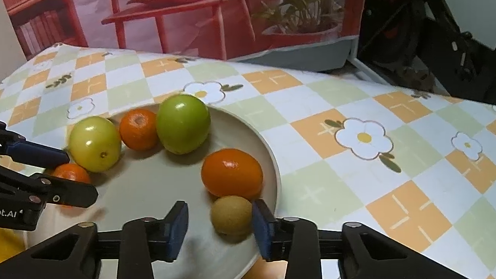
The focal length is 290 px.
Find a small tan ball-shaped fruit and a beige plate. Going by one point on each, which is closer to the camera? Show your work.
Small tan ball-shaped fruit: pixel (232, 213), depth ≈ 17.2 cm
Beige plate: pixel (142, 185), depth ≈ 22.5 cm
Comparison: 17.2 < 22.5
Answer: small tan ball-shaped fruit
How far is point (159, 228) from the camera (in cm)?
10.1
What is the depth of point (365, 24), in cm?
105.9
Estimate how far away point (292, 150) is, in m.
0.24
